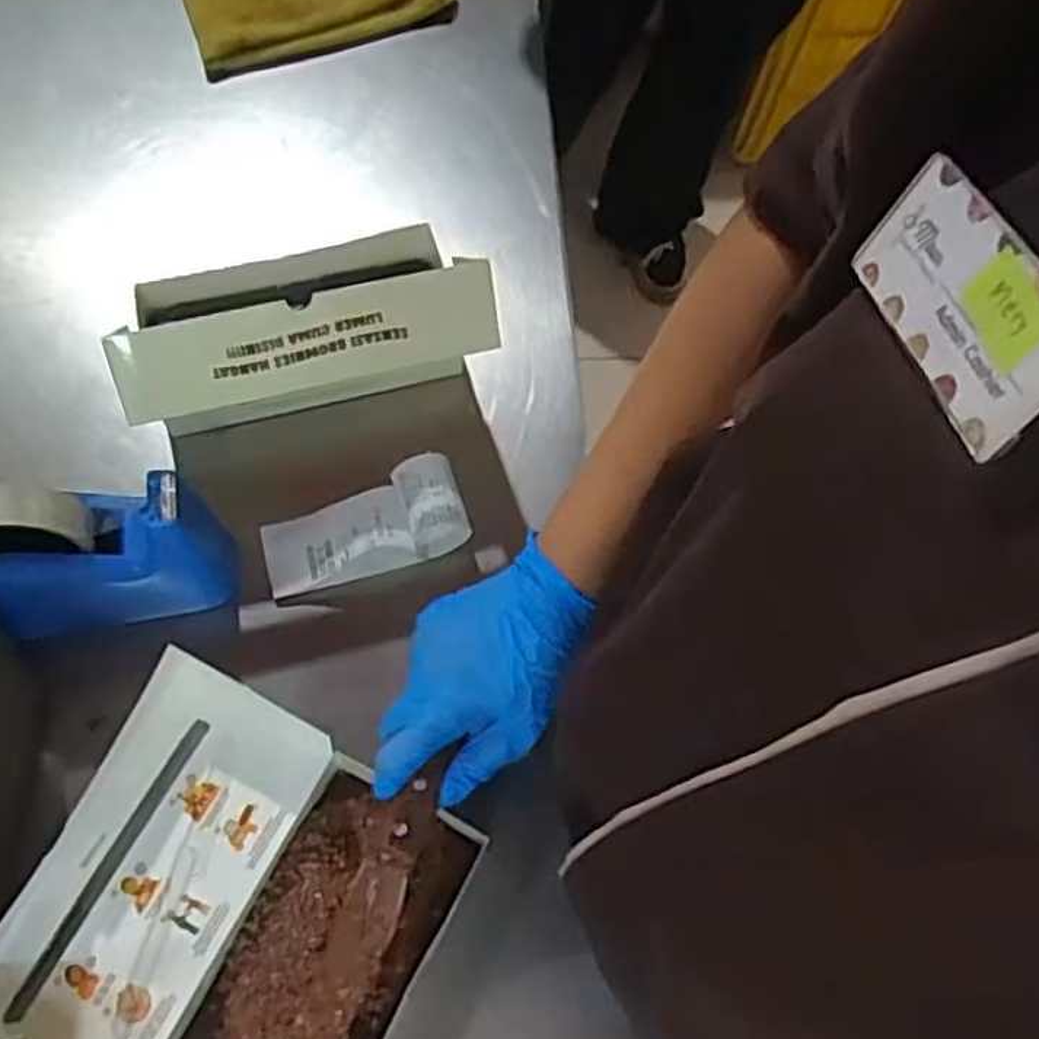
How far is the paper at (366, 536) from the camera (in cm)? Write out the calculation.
Edge pixels: (264, 558), (461, 496)
Real size ≈ 14.1 cm
Size in the image = √((461 − 264)² + (558 − 496)²) = 207 px
Focal length ≈ 880 px
Depth = focal length × real size ÷ size in the image = 880 × 14.1 ÷ 207 = 59.9 cm
